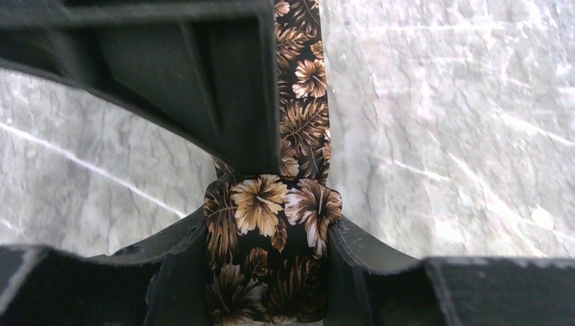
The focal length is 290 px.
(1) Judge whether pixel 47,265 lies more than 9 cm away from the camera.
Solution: no
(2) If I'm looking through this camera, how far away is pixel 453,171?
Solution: 15.8 cm from the camera.
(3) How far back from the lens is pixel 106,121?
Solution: Maybe 17.0 cm.
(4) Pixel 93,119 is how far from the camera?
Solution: I'd say 17.0 cm.
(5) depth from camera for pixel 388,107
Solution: It's about 16.8 cm away.
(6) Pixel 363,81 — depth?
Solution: 17.2 cm or so.
